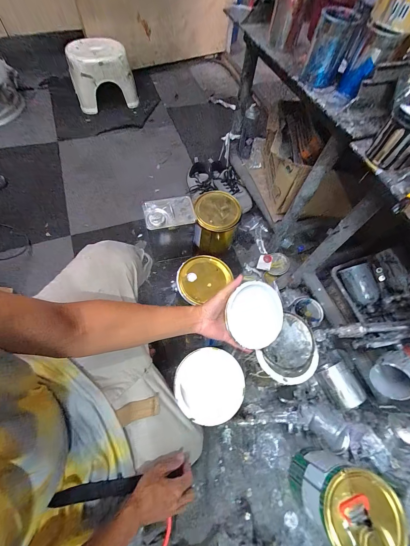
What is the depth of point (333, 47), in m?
0.45
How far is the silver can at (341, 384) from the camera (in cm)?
74.1
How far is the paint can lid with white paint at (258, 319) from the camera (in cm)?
55.6
